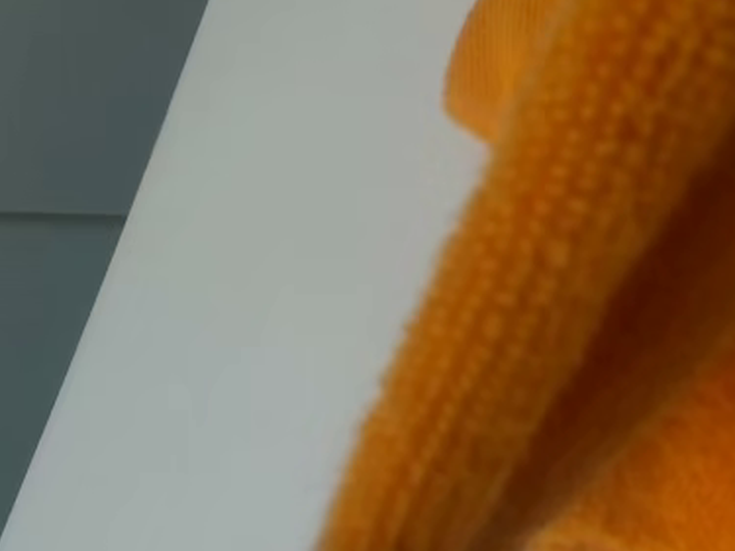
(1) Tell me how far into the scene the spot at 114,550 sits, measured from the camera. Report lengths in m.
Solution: 0.345m
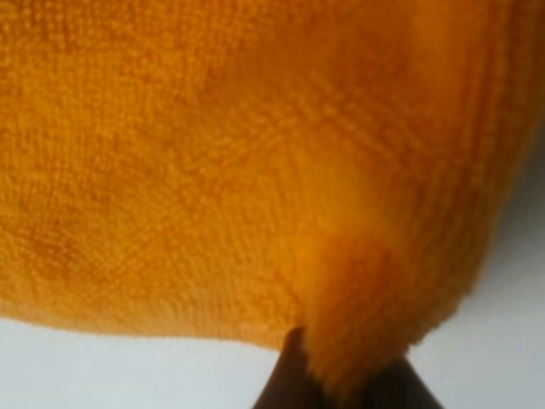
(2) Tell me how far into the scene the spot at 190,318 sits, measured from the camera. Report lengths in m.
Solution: 0.126m
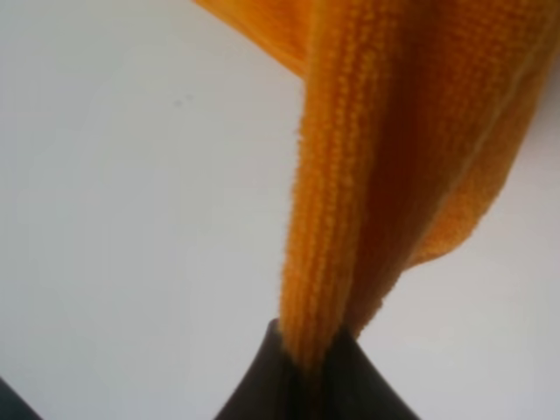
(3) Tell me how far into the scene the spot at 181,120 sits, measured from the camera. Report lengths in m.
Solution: 0.286m
